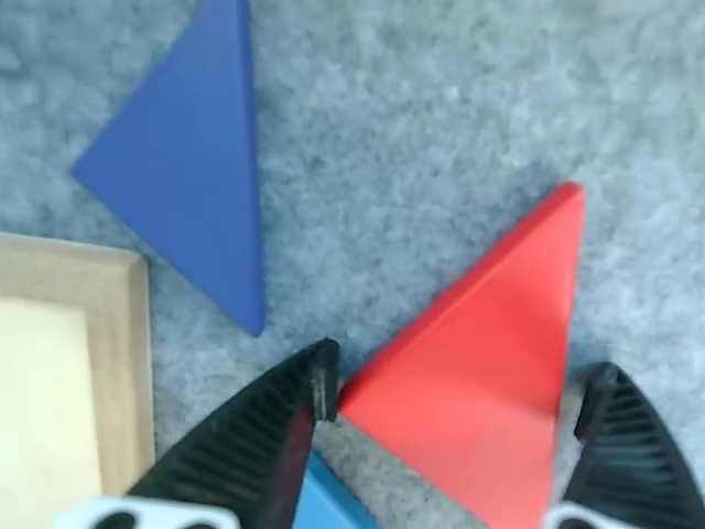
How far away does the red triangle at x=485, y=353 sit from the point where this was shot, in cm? 10.5 cm
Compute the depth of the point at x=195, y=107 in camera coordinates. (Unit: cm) 8.6 cm
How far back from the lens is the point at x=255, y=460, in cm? 8.5 cm
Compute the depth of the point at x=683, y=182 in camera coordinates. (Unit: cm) 9.7 cm
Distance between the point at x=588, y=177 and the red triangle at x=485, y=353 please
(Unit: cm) 4.1 cm
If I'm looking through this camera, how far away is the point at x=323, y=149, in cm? 9.7 cm
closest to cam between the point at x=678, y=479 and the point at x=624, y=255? the point at x=678, y=479
